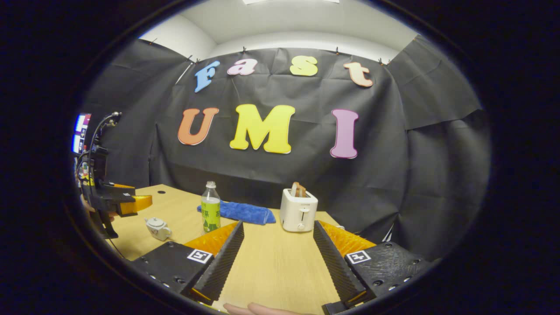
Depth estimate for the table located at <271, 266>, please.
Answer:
11.0 inches
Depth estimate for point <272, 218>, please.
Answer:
24.7 inches
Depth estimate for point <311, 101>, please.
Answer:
29.6 inches
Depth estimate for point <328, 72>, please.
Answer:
29.3 inches
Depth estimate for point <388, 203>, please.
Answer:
23.4 inches
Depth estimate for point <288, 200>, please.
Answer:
20.9 inches
